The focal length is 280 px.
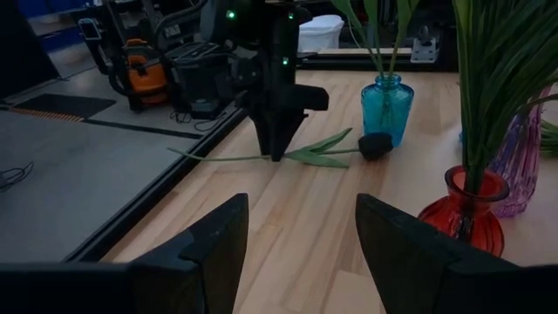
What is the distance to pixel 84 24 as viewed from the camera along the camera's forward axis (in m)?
3.145

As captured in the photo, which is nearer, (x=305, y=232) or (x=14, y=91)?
(x=305, y=232)

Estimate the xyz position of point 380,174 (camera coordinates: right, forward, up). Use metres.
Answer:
(0.132, 0.373, -0.020)

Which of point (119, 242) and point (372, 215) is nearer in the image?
point (372, 215)

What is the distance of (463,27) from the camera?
0.148m

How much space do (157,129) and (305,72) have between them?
1.968m

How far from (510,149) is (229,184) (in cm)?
31.9

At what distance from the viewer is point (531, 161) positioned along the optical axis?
0.853 feet

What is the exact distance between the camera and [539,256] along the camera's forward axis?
0.255m

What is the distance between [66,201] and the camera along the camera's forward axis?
1.728 metres

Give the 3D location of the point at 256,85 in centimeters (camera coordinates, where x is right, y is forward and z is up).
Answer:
(-3.1, 36.6, 9.6)

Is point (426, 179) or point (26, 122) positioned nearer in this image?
point (426, 179)

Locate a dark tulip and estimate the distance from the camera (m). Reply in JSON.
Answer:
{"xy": [376, 145], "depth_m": 0.387}

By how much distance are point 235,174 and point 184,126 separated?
6.896 ft

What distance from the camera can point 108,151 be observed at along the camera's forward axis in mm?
2167

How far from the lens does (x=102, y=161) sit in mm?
2046

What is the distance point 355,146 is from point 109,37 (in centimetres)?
364.6

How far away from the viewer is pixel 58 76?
12.102 feet
